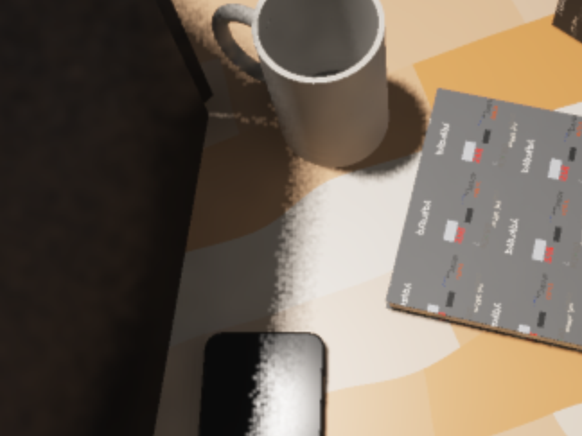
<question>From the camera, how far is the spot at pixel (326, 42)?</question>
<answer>518 millimetres</answer>
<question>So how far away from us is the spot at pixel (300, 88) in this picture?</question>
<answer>441 millimetres</answer>
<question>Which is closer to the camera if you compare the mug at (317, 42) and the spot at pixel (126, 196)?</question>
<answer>the spot at pixel (126, 196)</answer>
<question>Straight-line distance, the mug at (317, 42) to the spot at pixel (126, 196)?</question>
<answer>166 millimetres</answer>
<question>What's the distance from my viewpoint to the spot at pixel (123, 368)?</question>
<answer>430 millimetres</answer>
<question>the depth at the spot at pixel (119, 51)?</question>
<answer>398 millimetres</answer>
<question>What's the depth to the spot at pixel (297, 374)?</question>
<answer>479 millimetres</answer>
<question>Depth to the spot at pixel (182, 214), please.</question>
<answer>511 millimetres</answer>
